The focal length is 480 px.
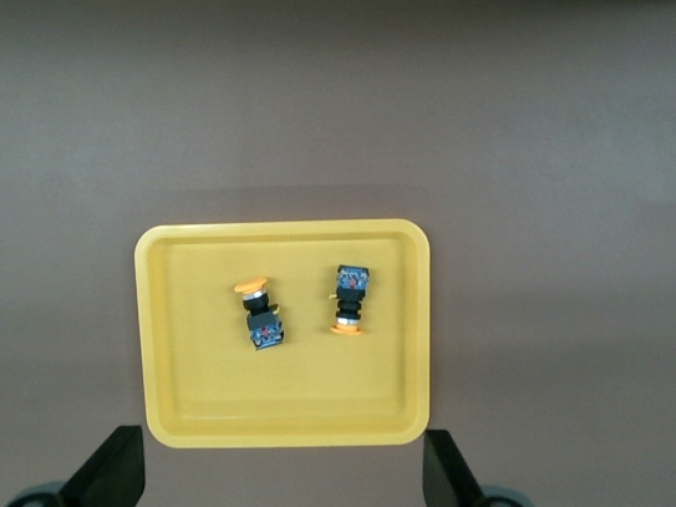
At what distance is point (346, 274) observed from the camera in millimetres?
544

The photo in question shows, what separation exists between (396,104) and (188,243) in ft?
0.956

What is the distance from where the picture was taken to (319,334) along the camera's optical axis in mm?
580

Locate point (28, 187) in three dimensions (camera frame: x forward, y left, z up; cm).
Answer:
(55.8, 36.9, 7.9)

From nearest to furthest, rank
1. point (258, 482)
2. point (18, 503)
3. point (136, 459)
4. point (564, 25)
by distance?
point (18, 503) → point (136, 459) → point (564, 25) → point (258, 482)

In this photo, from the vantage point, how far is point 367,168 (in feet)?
1.847

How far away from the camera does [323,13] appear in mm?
548

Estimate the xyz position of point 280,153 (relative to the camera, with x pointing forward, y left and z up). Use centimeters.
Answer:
(56.0, 6.7, 11.5)

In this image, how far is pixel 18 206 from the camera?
22.03 inches

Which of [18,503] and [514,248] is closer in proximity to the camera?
[18,503]

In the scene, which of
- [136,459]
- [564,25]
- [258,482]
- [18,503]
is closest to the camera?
[18,503]

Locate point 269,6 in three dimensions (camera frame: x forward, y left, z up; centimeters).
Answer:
(54.6, 7.8, 27.8)

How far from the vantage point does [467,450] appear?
593 mm

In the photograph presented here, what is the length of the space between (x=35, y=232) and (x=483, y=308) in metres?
0.544

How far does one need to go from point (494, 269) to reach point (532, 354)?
114 millimetres

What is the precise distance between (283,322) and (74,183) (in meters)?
0.297

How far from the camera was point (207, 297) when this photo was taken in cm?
57.3

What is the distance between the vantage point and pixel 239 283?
572 millimetres

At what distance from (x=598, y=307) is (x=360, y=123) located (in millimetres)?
355

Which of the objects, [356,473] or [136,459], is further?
[356,473]

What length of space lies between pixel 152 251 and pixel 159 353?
12.3 centimetres

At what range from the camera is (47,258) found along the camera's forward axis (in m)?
0.565
